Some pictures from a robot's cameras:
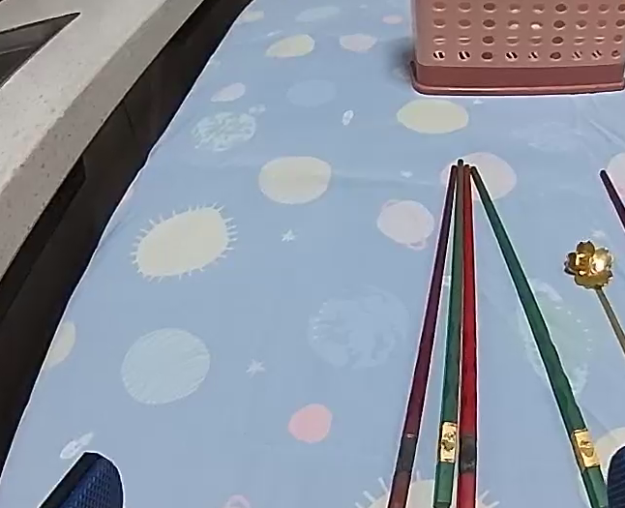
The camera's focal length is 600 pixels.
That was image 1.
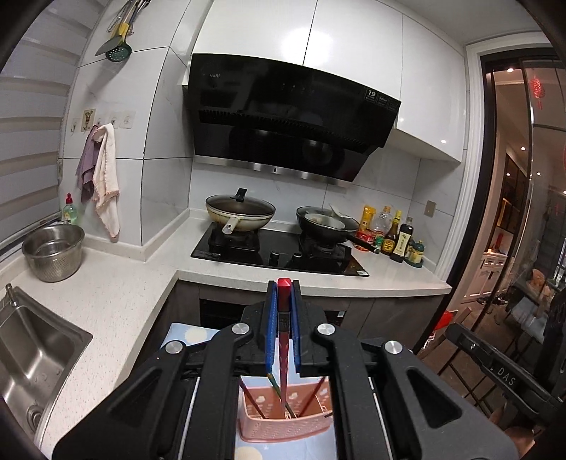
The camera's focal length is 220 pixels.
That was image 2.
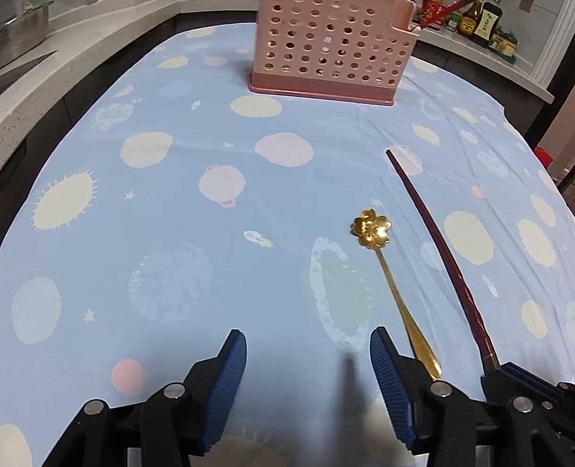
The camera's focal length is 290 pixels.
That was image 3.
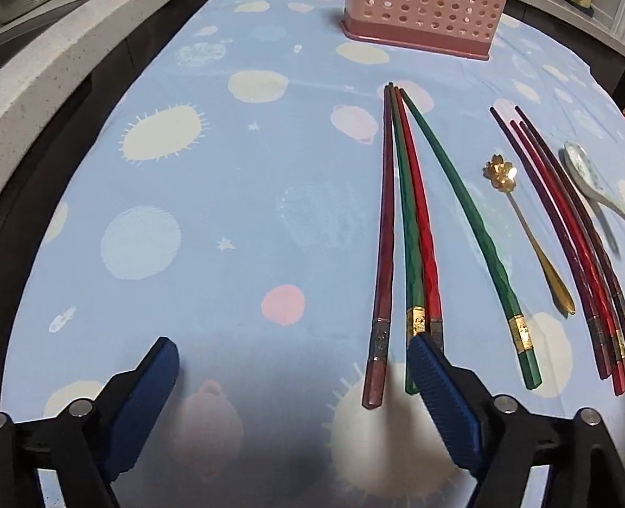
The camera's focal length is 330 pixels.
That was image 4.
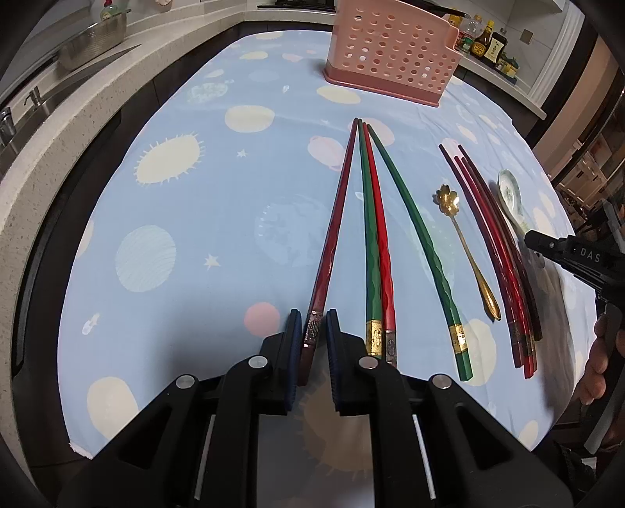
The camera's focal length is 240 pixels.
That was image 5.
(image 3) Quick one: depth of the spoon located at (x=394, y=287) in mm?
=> 171 mm.
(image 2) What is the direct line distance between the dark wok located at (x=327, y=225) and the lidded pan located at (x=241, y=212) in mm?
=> 393 mm.
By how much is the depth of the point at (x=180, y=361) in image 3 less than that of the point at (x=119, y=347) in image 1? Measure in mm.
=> 185 mm.
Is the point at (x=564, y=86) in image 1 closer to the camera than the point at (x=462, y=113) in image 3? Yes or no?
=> No.
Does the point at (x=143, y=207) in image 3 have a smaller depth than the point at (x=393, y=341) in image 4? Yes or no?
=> No.
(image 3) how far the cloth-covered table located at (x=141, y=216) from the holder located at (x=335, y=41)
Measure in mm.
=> 254 mm.
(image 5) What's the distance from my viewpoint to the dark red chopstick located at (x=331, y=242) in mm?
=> 149 mm.
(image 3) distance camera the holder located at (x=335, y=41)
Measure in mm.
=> 259 mm.
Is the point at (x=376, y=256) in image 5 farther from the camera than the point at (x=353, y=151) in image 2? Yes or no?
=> No.
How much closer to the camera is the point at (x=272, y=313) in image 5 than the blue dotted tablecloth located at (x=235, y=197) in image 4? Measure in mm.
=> 58 mm.
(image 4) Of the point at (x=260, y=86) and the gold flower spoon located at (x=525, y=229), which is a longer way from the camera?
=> The point at (x=260, y=86).
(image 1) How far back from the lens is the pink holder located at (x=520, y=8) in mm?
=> 401 mm.
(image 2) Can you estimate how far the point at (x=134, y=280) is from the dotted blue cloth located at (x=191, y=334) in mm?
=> 257 mm.
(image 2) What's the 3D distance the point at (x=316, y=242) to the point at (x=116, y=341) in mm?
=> 921 mm.
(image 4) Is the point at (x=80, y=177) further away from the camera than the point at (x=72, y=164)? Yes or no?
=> No.
